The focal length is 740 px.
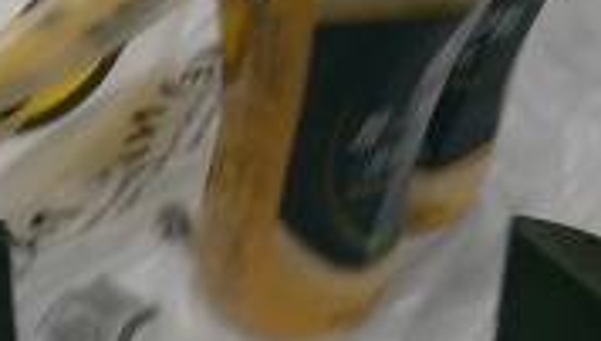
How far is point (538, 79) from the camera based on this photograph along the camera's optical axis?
1.112 feet

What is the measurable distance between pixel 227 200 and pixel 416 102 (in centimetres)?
5.4

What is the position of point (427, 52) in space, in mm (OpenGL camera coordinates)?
(24, 23, -154)

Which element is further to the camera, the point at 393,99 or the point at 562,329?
the point at 393,99

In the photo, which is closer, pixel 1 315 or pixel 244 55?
pixel 1 315

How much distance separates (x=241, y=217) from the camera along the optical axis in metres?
0.188

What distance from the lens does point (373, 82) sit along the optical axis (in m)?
0.155

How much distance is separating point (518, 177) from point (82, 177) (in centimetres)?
16.1

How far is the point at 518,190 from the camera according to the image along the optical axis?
283mm

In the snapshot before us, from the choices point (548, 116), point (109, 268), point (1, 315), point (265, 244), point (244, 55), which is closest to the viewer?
point (1, 315)

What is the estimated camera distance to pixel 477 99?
0.226 meters

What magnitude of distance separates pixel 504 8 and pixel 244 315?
0.359 ft

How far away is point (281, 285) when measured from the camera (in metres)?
0.198

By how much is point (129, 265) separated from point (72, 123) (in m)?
0.067

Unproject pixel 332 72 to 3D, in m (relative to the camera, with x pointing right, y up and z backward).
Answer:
(0.006, 0.020, -0.152)

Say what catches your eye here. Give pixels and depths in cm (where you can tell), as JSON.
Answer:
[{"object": "bag", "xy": [52, 52]}, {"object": "bottles", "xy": [349, 69], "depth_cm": 15.2}]

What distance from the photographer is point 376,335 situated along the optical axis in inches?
8.94

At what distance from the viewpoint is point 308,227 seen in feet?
0.598
